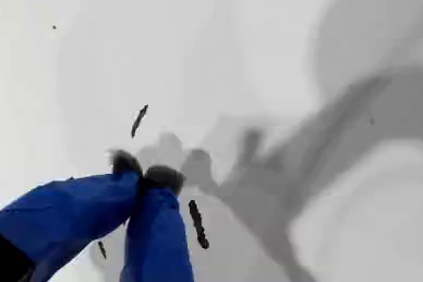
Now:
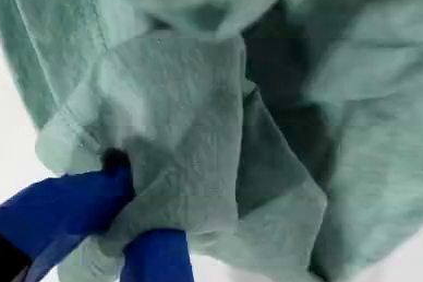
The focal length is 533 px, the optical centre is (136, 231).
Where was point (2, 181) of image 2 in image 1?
out of view
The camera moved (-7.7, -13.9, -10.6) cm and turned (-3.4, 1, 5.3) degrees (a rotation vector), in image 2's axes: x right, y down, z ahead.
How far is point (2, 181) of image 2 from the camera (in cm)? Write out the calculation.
In image 1: out of view, so can't triangulate
Estimated depth: about 35.1 cm
